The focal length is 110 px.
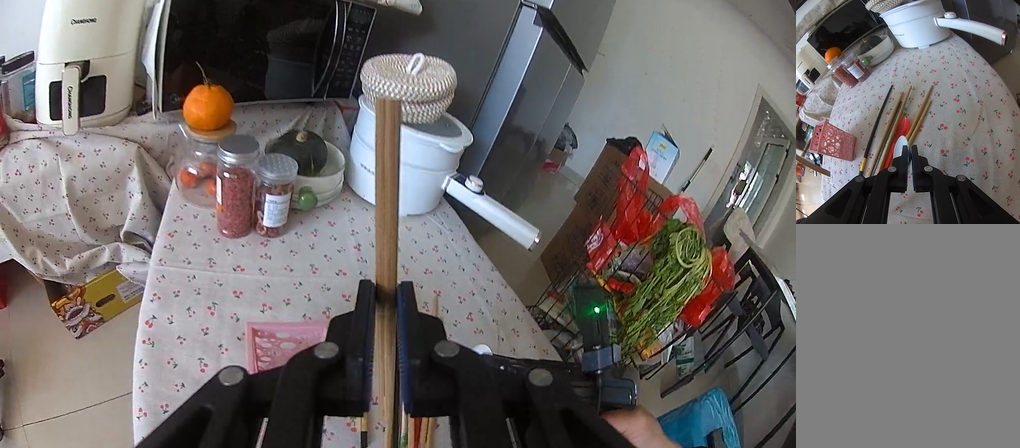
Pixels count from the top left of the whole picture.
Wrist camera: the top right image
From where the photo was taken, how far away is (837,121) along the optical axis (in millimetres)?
326

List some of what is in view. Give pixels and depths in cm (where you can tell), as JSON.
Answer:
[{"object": "red spoon", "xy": [902, 127], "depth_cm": 19.6}, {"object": "tablecloth", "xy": [969, 112], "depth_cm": 16.7}, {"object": "white spoon", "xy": [900, 145]}]

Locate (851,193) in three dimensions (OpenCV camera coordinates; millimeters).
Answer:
(-38, 53, 47)

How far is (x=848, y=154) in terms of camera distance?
0.21 m

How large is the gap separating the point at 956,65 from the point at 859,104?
0.30 m

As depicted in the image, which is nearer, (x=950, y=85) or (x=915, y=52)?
(x=950, y=85)

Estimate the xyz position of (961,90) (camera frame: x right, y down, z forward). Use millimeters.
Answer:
(110, -47, 196)

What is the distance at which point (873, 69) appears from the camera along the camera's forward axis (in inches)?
15.12

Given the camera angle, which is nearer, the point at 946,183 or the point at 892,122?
the point at 946,183

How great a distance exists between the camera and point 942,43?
305mm

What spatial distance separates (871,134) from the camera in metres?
0.23

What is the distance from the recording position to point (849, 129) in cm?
27.4

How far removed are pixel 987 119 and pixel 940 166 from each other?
114 mm

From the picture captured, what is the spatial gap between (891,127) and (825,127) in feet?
0.48

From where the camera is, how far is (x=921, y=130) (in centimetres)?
18.9

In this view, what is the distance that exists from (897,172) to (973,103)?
0.18 meters

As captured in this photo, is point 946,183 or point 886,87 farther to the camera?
point 886,87

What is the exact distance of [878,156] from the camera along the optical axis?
0.19m
